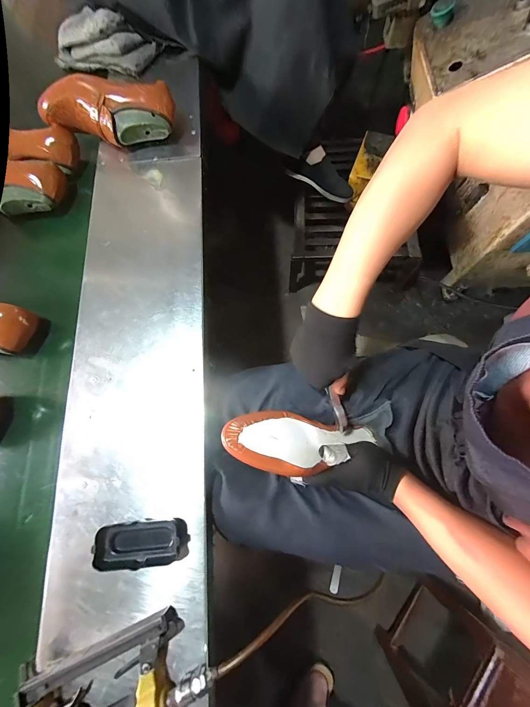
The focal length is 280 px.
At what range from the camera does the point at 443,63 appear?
51.9 cm

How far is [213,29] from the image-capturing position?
63.5 cm

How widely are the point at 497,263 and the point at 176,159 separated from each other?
109.7cm

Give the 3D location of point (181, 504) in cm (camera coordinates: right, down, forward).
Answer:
(-12.2, 21.9, 40.5)

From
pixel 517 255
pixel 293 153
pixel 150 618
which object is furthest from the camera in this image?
pixel 517 255

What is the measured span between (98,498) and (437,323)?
53.29 inches

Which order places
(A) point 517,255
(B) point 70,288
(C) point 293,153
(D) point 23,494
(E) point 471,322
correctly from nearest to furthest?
(D) point 23,494 → (B) point 70,288 → (C) point 293,153 → (A) point 517,255 → (E) point 471,322

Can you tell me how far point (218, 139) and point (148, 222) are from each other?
1.993 ft

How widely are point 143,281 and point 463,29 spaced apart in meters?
0.746

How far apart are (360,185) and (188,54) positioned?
587 mm

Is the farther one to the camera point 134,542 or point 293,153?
point 293,153

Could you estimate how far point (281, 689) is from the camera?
857 mm

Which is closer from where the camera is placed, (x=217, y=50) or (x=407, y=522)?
(x=407, y=522)

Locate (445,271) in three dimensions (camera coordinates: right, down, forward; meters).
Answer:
(0.744, -0.339, 1.149)

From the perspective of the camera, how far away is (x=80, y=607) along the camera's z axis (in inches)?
14.82

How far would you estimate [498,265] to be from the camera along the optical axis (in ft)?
3.313

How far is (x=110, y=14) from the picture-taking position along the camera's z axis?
0.617m

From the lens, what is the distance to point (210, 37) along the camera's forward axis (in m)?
0.643

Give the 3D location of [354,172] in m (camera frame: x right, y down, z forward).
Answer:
(0.305, -0.613, 0.947)

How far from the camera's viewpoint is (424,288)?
1197mm

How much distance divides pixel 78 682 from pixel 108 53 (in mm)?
1156

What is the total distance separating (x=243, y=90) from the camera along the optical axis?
0.730 metres

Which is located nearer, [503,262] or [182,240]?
[182,240]
